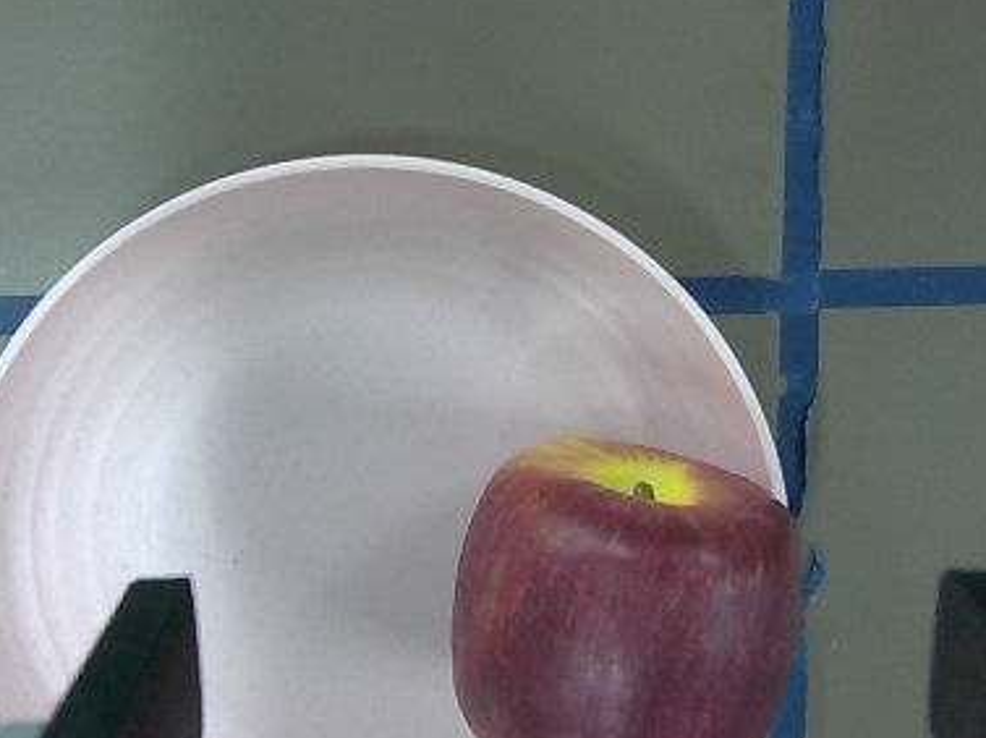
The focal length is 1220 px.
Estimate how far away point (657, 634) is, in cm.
23.7
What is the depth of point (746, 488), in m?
0.27
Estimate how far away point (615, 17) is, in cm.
29.3
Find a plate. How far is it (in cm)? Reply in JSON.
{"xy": [270, 396], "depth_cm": 30.1}
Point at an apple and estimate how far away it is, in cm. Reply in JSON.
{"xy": [629, 574], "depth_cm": 23.9}
